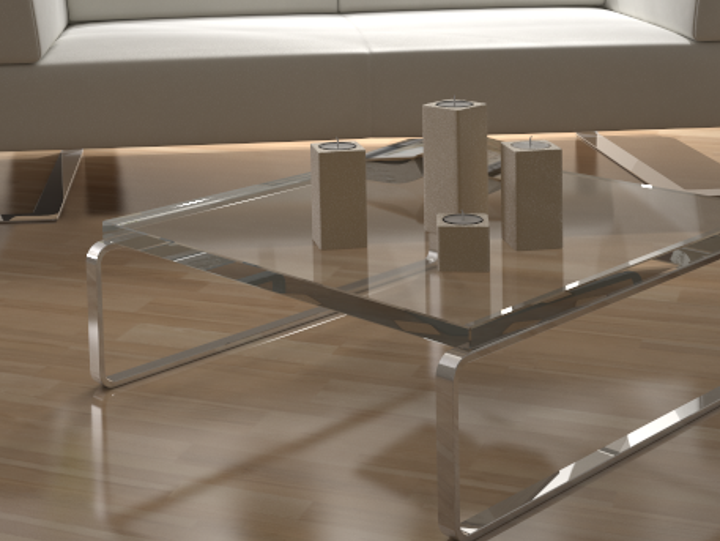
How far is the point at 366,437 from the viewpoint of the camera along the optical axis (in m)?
1.97

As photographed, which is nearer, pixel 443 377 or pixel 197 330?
pixel 443 377

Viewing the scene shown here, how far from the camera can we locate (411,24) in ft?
10.4

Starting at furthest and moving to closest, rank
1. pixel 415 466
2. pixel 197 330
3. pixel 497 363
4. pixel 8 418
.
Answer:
pixel 197 330
pixel 497 363
pixel 8 418
pixel 415 466

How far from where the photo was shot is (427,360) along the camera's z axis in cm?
225

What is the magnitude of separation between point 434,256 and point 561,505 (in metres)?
0.34

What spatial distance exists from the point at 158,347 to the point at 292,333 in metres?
0.23

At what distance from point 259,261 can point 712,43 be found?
1509 millimetres

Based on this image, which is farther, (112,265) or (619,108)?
(619,108)

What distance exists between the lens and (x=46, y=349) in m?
2.29

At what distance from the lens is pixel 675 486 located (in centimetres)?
183

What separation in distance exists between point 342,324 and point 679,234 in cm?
65

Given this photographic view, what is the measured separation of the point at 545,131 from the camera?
3.00m

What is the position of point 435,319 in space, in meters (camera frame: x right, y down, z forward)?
(0.09, 0.05, 1.65)

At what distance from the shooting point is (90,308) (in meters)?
2.09

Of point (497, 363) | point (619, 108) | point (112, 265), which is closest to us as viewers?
point (497, 363)

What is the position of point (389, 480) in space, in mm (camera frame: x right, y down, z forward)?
(34, 257, 1841)

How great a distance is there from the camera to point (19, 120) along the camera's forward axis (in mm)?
2856

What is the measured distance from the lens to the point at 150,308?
249 centimetres

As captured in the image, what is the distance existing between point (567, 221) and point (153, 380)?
26.3 inches

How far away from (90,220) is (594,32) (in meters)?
1.19

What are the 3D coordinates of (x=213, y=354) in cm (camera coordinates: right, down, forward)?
(-24, 13, 227)

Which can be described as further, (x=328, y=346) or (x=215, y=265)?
(x=328, y=346)
